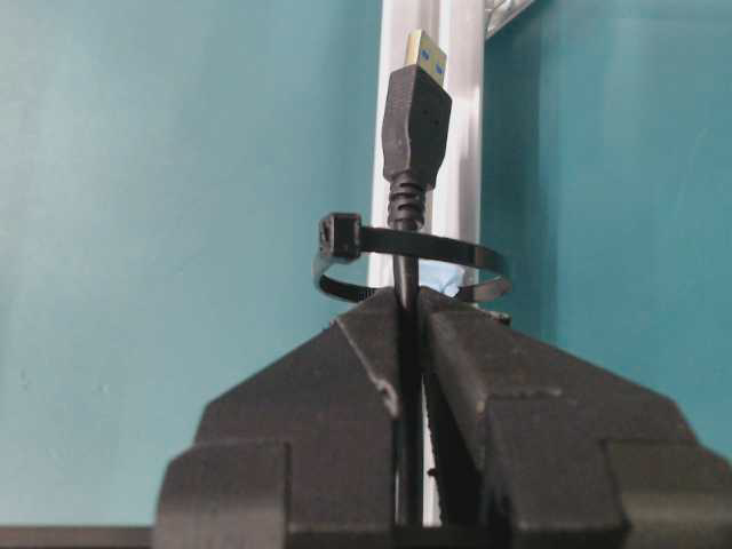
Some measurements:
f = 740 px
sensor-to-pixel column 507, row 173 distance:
0.234 m
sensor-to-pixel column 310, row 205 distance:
0.234 m
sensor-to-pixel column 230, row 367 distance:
0.223 m
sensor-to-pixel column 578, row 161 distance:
0.234 m
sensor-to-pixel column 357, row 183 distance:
0.235 m
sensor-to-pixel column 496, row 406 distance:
0.080 m
